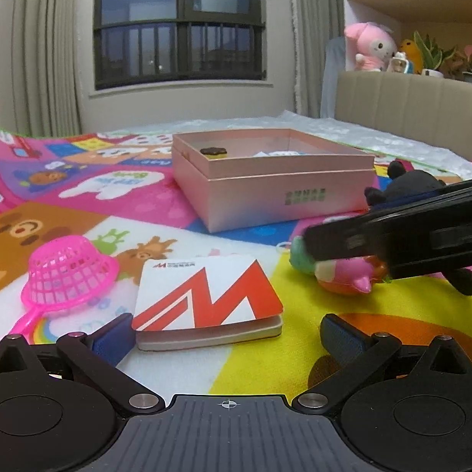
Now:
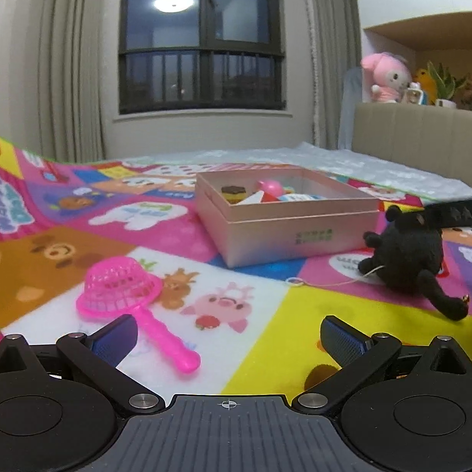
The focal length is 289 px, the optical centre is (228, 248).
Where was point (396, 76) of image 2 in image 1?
[380, 45]
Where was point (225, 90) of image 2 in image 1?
[204, 61]
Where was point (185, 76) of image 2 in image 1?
[163, 49]
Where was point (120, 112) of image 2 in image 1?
[96, 88]
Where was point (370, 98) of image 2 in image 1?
[354, 66]
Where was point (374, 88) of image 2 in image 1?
[357, 57]
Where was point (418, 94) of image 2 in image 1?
[403, 63]
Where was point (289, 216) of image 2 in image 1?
[277, 173]
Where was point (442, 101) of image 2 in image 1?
[428, 71]
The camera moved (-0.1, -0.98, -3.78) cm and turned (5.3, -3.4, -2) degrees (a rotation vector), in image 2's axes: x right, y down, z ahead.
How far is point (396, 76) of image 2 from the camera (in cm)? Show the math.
Same point in image 1: (380, 45)
Lens distortion: too large to triangulate
Depth ~ 127.3 cm
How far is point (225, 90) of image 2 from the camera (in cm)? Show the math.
Same point in image 1: (204, 61)
Lens distortion: too large to triangulate
Depth ~ 211.8 cm
